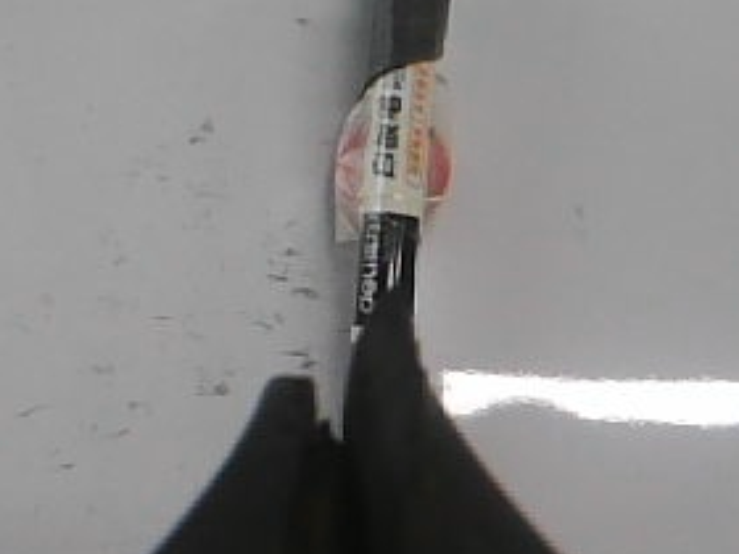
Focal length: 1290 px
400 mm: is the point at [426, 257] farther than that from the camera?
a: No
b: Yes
a: No
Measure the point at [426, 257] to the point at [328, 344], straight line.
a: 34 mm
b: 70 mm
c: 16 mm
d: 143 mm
a: 34 mm
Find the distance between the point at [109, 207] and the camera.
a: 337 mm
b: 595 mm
a: 337 mm
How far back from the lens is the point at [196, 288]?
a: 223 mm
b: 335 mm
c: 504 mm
b: 335 mm
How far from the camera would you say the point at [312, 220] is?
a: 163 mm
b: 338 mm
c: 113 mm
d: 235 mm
b: 338 mm
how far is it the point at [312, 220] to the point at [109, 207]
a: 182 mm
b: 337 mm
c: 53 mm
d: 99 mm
c: 53 mm
